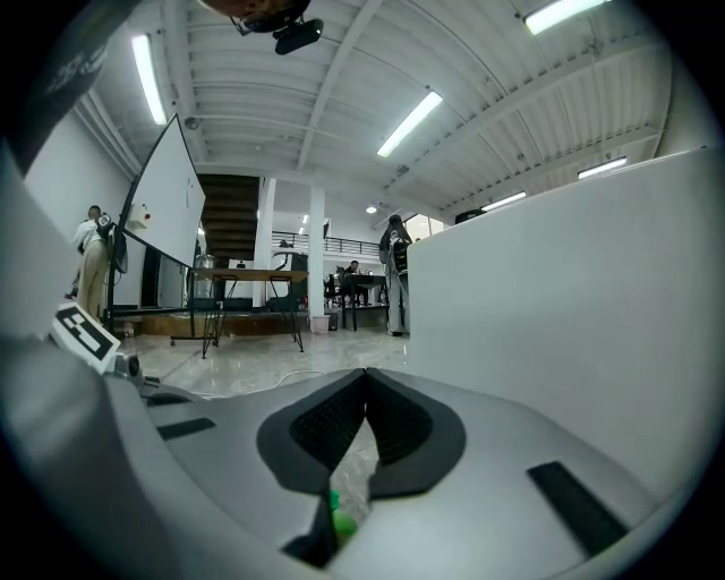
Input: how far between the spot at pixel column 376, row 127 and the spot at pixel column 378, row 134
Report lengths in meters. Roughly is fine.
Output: 0.14 m
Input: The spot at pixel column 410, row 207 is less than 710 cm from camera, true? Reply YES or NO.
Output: YES
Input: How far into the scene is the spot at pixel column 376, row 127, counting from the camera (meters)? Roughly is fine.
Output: 2.00 m
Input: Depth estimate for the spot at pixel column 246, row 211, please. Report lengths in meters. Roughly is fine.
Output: 3.16 m
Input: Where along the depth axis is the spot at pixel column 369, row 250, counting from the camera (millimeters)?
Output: 6566 mm
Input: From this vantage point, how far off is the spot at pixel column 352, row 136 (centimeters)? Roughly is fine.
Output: 217 cm
